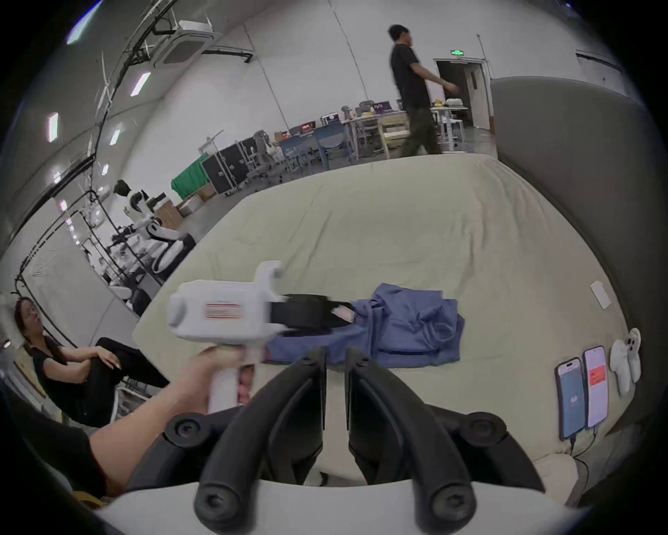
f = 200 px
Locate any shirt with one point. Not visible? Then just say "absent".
column 408, row 325
